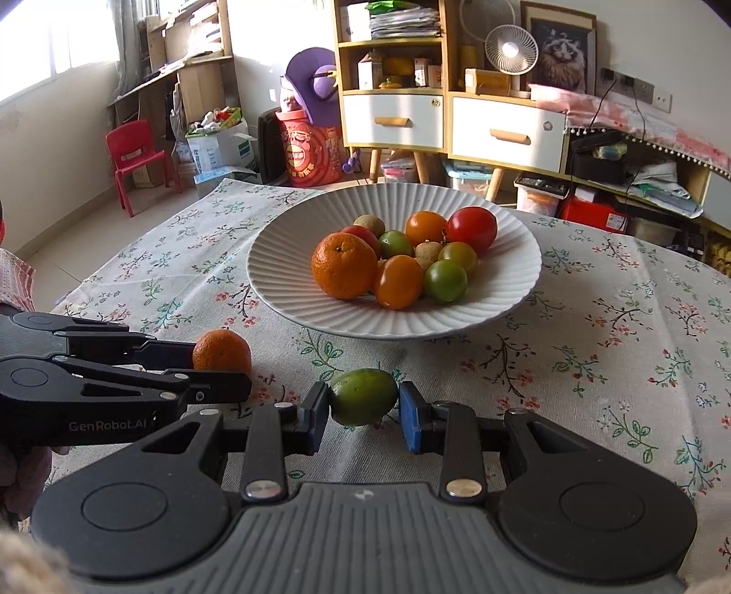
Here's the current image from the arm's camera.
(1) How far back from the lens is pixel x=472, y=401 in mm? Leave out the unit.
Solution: 169
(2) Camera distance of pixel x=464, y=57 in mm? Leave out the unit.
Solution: 862
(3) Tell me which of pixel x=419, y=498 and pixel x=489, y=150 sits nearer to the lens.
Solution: pixel x=419, y=498
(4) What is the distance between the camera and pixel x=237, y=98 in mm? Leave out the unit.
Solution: 1467
